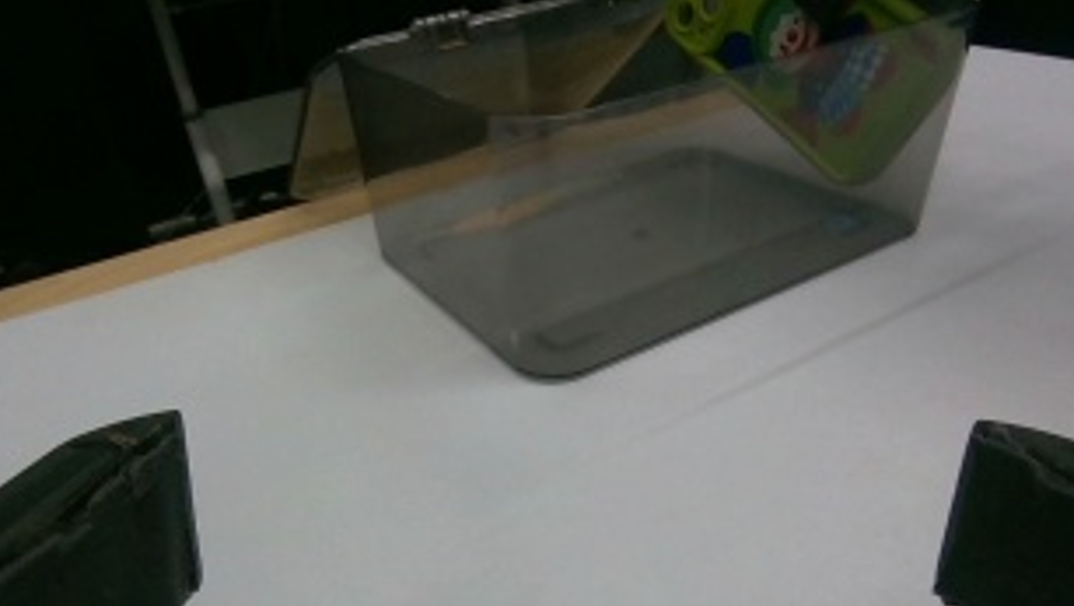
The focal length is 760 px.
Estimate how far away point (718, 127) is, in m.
0.26
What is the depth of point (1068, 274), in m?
0.32
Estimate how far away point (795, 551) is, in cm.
21.7
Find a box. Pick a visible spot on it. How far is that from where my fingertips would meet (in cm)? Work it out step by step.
Where the fingertips would meet: pixel (561, 467), depth ≈ 11.4 cm
Box: pixel (627, 173), depth ≈ 25.3 cm
Ahead = object depth - fingertip depth = 25.3 - 11.4 = 13.9 cm
Right of the fingertips ≈ 3.4 cm
Down from the fingertips ≈ -8.9 cm
Distance = sqrt(ahead^2 + right^2 + down^2) = sqrt(13.9^2 + 3.4^2 + (-8.9)^2) = 16.9 cm
